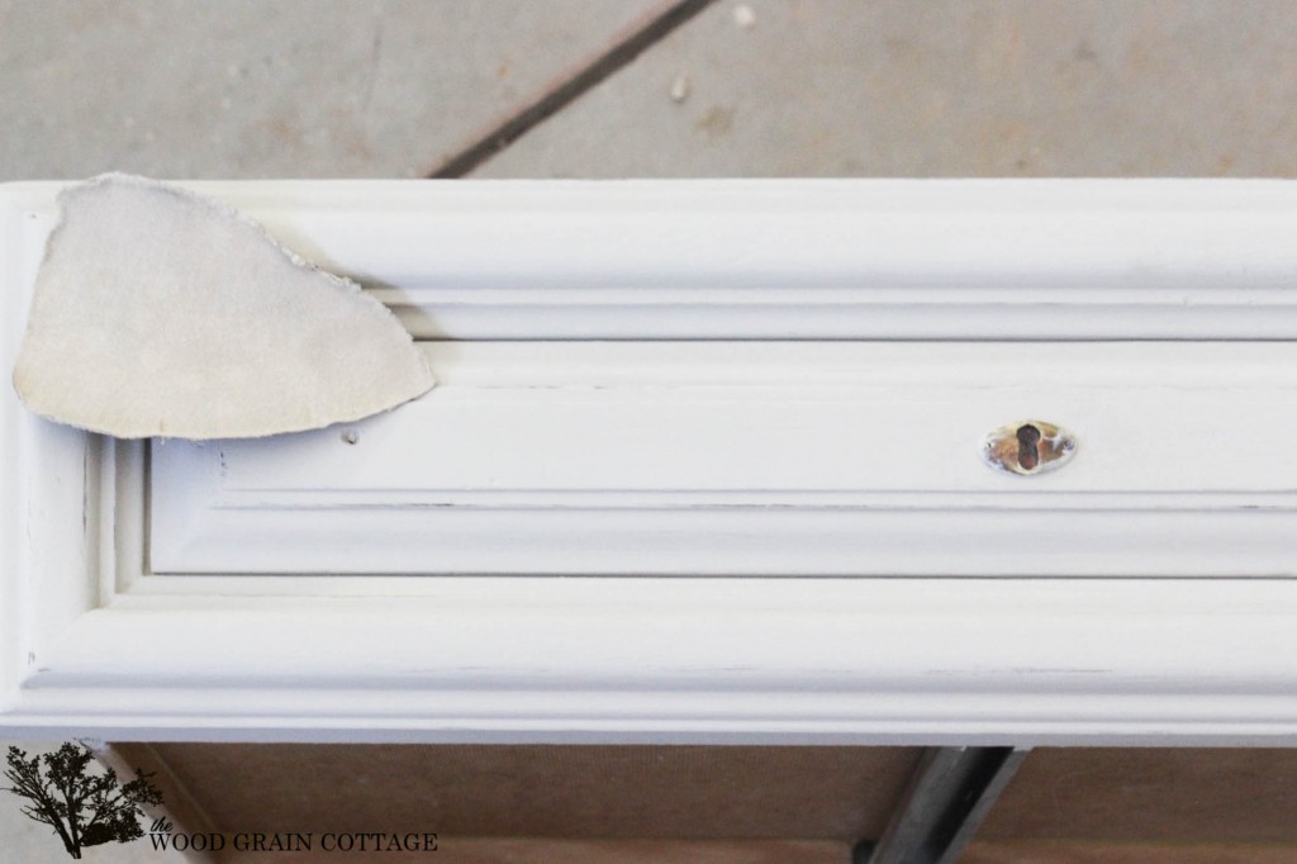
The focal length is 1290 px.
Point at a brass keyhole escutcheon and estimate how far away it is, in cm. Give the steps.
Position in the image: (1029, 447)
Edges: (982, 449), (1075, 445)
Apparent span = √((1075 − 982)² + (449 − 445)²) = 93 px
Actual span ≈ 2.5 cm
Distance = focal length × actual span / apparent span = 1290 × 2.5 / 93 = 34.7 cm
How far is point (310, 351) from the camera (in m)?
0.344
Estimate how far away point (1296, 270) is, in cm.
34.0
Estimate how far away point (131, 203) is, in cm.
33.7
